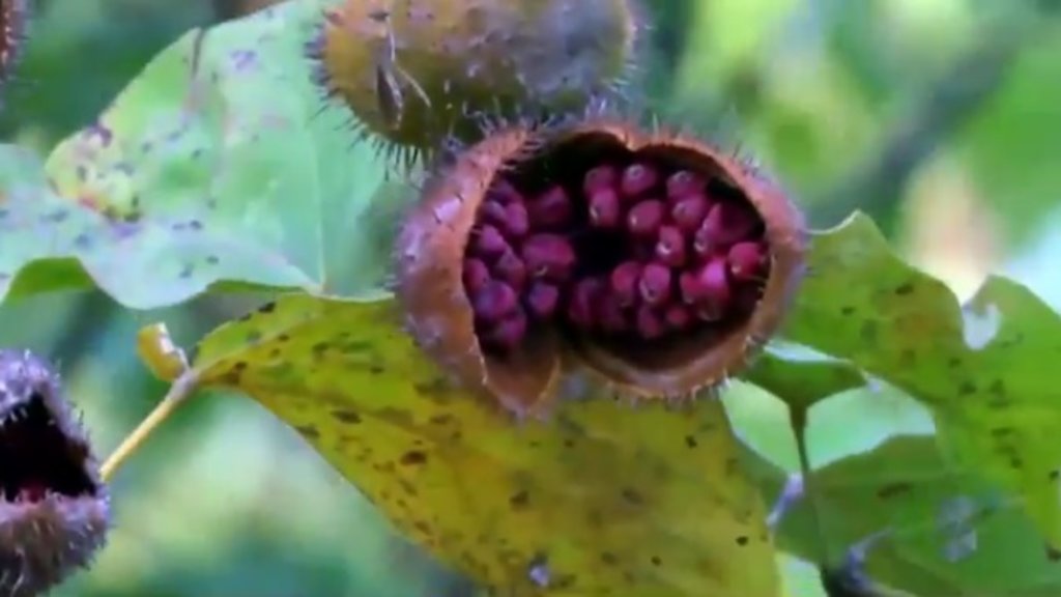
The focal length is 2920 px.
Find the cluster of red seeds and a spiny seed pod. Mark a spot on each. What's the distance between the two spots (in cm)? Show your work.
Cluster of red seeds: at (614, 256), depth ≈ 29.4 cm
Spiny seed pod: at (599, 267), depth ≈ 29.3 cm
Offset in the image plane ≈ 0.2 cm
Depth offset = 29.4 - 29.3 = 0.1 cm
Total distance = √(offset in the image plane² + depth offset²) = √(0.2² + 0.1²) = 0.2 cm
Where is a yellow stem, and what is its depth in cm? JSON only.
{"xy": [149, 424], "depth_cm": 30.9}
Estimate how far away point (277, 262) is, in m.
0.35
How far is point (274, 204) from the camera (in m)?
0.36
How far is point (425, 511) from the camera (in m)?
0.33
